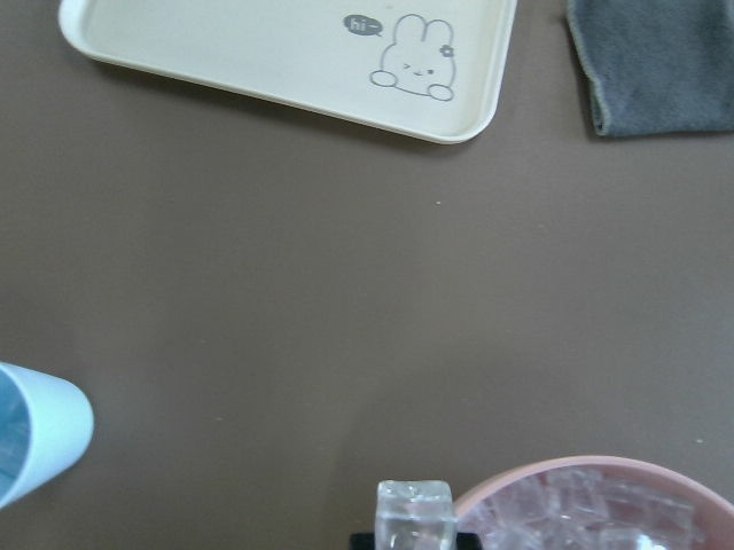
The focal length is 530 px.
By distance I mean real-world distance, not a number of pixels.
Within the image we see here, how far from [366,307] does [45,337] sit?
0.663ft

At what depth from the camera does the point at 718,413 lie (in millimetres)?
343

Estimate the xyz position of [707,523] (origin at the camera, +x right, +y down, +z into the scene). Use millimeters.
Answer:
(161, 119, 251)

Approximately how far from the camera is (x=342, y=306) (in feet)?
1.130

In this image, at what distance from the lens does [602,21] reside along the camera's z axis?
0.385 metres

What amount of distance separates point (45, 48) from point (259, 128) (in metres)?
0.162

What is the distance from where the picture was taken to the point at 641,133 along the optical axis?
372 mm

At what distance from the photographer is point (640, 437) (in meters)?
0.338

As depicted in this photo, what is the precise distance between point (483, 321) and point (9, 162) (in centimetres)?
33.2

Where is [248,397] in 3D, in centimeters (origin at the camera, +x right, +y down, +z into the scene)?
(-7.5, 7.7, 33.0)

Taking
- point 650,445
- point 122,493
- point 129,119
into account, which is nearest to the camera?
point 122,493

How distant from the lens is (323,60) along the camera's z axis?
377 mm

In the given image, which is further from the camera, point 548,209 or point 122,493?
point 548,209

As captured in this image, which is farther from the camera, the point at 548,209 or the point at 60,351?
the point at 548,209

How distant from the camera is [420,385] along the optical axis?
33.7 centimetres

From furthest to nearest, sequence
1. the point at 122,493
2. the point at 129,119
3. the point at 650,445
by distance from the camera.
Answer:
the point at 129,119, the point at 650,445, the point at 122,493

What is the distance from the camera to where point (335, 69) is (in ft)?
1.233

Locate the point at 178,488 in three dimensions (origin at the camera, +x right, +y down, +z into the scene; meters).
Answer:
(-0.114, 0.129, 0.318)

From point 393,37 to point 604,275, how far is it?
0.735 feet

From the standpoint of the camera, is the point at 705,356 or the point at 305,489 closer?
the point at 305,489

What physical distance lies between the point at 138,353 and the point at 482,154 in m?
0.263

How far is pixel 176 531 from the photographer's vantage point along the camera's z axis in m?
0.313

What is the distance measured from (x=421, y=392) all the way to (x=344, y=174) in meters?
0.154
